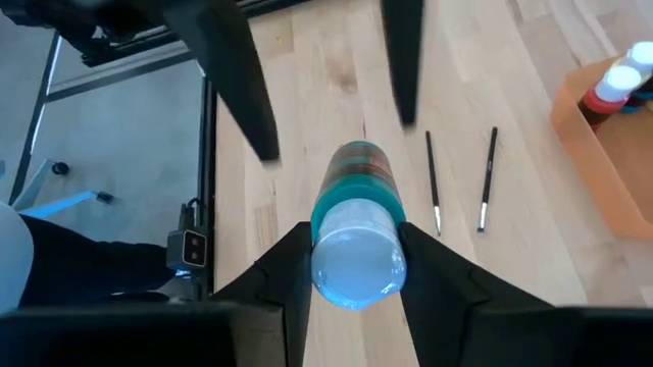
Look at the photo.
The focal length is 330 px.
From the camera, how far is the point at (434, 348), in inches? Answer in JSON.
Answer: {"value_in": 2.9}
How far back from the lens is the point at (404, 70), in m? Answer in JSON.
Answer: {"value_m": 0.101}
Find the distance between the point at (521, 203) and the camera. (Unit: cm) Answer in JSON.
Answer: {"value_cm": 38.3}
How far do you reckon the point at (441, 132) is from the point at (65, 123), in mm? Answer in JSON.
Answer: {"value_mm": 2212}
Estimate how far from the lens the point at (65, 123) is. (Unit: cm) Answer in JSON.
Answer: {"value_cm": 189.1}
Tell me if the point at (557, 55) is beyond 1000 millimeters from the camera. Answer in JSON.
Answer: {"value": false}
